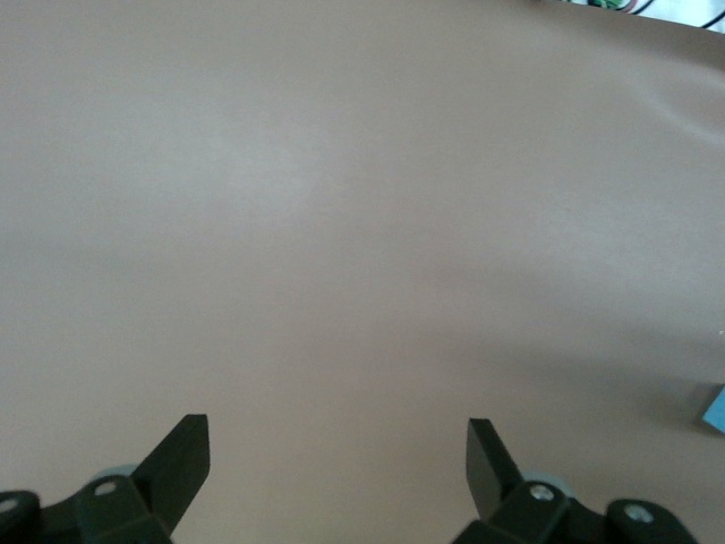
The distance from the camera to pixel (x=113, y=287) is 636 millimetres.
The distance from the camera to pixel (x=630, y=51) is 567 millimetres.
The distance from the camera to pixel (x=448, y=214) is 603 millimetres.
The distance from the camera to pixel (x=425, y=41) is 577 millimetres.
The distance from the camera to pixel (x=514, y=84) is 579 millimetres.
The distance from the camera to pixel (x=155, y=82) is 598 millimetres.
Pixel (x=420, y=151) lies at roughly 594 millimetres from the camera.
